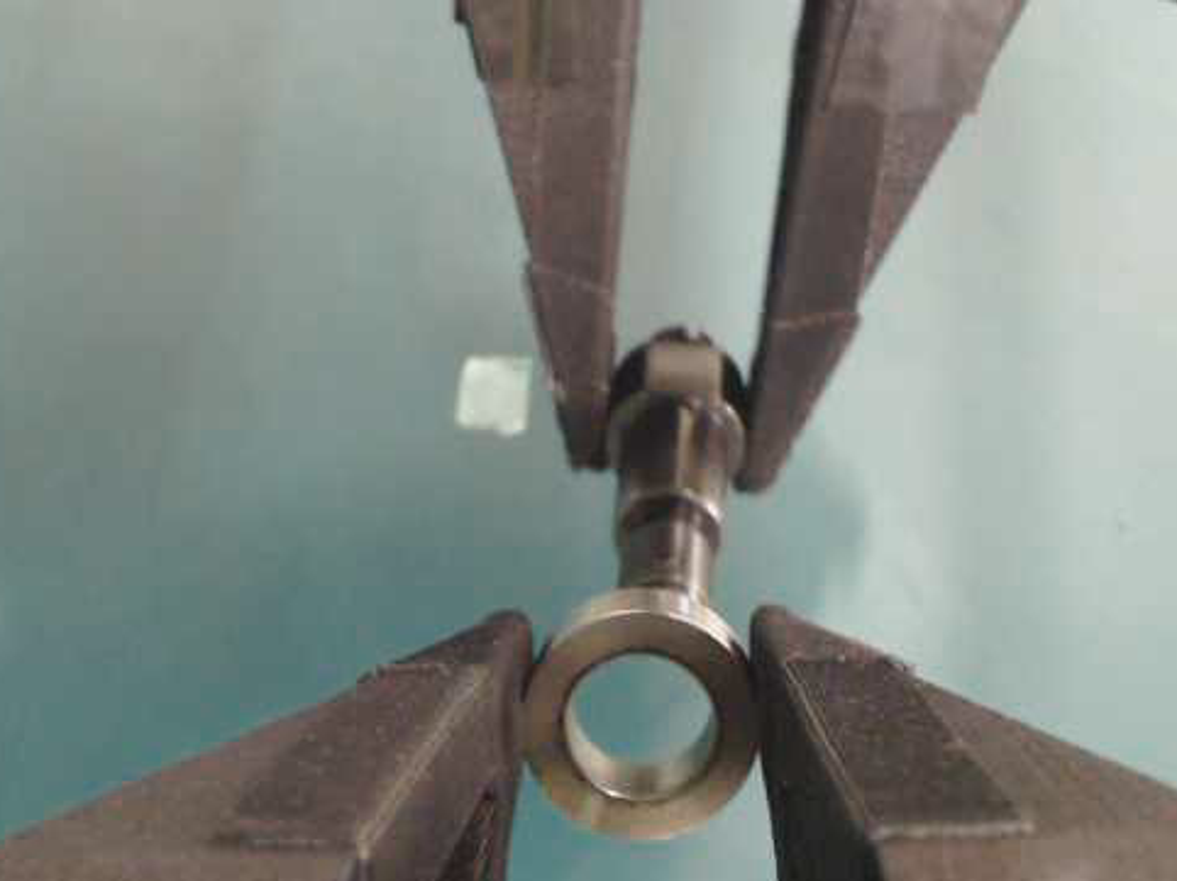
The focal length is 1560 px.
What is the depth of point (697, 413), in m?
0.16
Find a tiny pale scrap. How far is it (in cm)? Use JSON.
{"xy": [496, 391], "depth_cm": 24.2}
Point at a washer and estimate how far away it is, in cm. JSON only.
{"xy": [641, 806], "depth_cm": 15.9}
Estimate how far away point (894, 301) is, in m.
0.27
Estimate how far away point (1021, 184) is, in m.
0.29
